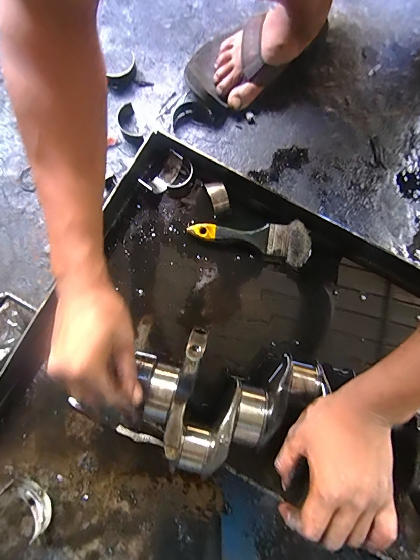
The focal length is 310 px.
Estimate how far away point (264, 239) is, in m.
0.44
